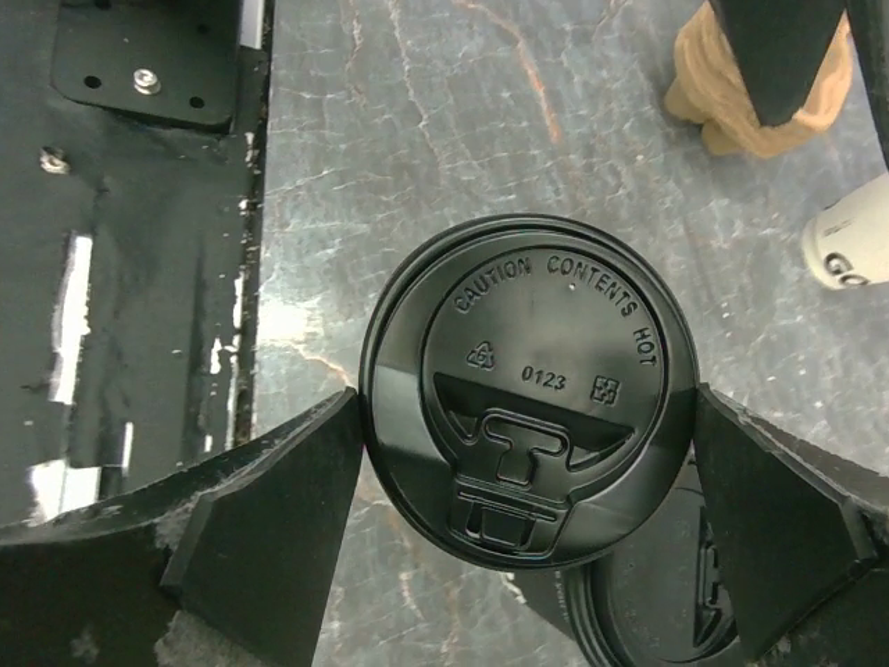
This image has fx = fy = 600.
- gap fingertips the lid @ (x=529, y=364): 1.3 cm
